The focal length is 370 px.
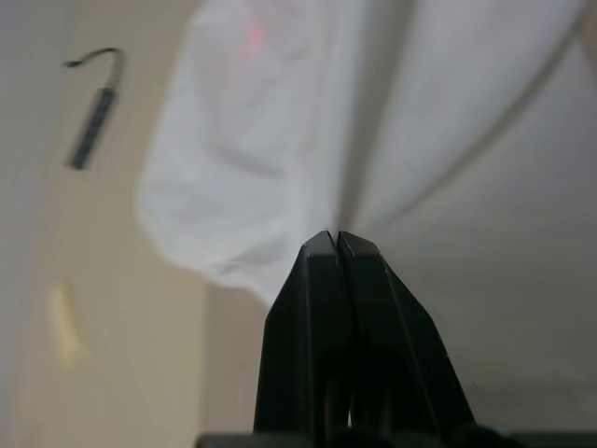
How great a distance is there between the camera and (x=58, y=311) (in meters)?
0.443

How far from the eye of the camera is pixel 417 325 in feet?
0.211

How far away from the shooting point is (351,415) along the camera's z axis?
2.58 inches

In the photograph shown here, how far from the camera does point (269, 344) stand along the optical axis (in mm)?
64

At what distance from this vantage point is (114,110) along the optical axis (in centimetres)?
45.7

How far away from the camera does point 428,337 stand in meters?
0.063

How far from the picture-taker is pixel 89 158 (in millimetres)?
473

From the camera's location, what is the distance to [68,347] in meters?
0.412

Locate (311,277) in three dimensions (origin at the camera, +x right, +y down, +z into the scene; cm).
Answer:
(0.3, 1.0, 7.1)

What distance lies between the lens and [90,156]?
471mm
